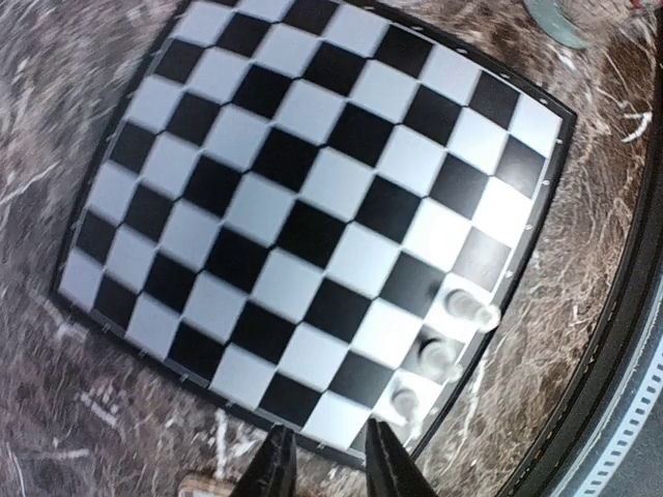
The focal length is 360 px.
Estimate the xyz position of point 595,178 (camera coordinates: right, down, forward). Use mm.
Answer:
(199, -52, 203)

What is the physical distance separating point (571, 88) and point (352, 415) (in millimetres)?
277

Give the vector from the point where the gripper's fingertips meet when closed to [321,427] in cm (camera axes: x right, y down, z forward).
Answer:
(-0.3, 5.5, 10.7)

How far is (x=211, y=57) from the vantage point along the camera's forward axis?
0.193 metres

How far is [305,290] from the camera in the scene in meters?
0.197

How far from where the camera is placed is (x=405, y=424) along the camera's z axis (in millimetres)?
198

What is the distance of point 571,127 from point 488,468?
252 millimetres

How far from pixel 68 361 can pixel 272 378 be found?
17.3cm

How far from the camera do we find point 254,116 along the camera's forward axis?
19.4 centimetres

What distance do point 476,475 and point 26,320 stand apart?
382 mm

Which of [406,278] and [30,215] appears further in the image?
[30,215]

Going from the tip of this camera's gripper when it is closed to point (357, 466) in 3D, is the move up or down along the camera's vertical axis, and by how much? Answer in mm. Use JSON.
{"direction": "down", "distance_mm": 86}

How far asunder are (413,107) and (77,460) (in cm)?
38.7

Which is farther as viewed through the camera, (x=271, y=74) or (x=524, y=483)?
(x=524, y=483)

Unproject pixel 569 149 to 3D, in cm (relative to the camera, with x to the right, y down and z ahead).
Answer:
(16.3, -6.6, 18.9)

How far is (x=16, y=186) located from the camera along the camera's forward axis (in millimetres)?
219

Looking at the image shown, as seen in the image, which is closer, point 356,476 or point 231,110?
point 231,110

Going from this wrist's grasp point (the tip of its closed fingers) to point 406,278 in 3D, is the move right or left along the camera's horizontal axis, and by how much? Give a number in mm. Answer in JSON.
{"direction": "right", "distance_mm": 44}

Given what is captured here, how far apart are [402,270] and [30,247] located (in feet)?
0.923

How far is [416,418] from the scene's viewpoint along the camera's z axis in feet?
0.645

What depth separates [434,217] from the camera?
19.3cm

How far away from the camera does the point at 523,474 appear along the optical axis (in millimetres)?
213

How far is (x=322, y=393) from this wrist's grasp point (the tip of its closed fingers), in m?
0.111

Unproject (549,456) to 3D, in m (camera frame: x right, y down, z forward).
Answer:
(0.182, 0.166, 0.212)

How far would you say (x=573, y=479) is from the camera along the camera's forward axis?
207mm
